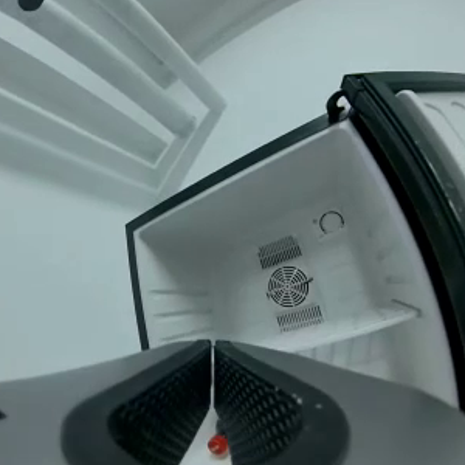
What's the round fan grille's width (centimetres)? Just the number.
8
distance from camera to the round fan grille (centimetres)? Just the number.
44
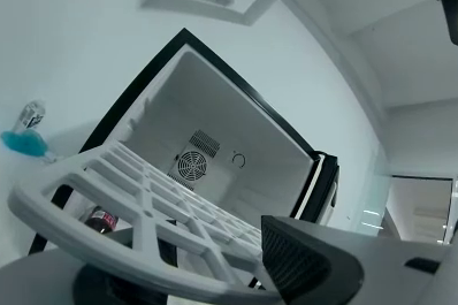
distance from camera to the round fan grille (centimetres)? Just the number.
47
